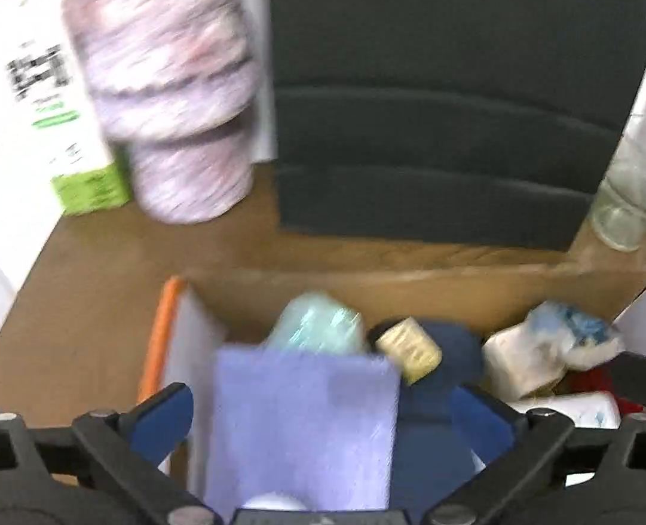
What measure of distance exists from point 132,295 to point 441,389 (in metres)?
0.235

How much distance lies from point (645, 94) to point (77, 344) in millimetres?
553

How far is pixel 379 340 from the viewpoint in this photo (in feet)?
0.830

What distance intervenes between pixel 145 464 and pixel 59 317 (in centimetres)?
29.6

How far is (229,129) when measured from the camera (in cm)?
33.5

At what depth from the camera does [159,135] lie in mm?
291

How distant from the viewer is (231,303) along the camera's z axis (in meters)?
0.259

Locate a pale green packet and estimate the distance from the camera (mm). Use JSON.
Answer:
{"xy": [319, 328], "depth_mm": 233}

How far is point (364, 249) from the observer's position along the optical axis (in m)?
0.355

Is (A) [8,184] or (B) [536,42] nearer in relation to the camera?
(B) [536,42]

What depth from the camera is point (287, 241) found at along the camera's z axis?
36.1cm

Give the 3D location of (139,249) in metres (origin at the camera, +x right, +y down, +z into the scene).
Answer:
(-0.155, -0.012, 0.357)

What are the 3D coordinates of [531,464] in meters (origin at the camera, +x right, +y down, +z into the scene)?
(0.039, 0.037, 0.071)

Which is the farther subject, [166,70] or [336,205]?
[336,205]

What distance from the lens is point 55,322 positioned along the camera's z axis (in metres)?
0.308

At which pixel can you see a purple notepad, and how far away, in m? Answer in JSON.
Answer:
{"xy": [303, 433], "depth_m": 0.208}

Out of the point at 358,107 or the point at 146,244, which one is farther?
the point at 146,244

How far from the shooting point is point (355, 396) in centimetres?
21.4

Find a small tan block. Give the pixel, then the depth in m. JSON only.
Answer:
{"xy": [408, 347], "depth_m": 0.239}

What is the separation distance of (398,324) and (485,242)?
14.6cm
